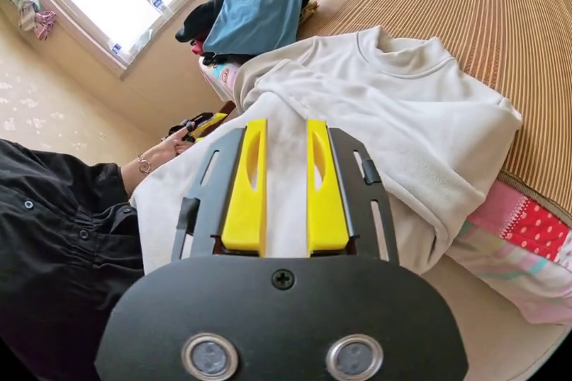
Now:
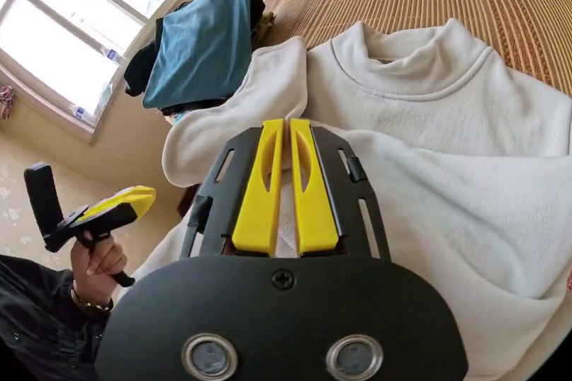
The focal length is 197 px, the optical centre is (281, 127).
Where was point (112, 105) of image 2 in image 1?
[149, 48]
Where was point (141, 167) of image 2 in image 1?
[158, 108]
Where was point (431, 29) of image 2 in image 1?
[422, 40]
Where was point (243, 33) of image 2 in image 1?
[294, 14]
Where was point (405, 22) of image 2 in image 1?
[408, 33]
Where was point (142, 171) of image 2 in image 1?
[158, 111]
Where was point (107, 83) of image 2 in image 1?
[147, 27]
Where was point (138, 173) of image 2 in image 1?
[154, 113]
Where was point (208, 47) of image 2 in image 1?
[266, 17]
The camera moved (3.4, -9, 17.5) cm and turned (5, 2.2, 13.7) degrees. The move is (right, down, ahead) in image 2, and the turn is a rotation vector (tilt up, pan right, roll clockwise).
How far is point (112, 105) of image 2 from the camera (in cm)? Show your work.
Same point in image 1: (149, 48)
Lens distortion: too large to triangulate
Depth by eye ≈ 126.9 cm
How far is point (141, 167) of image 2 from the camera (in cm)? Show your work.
Same point in image 1: (158, 108)
Lens distortion: too large to triangulate
Depth by eye ≈ 148.3 cm
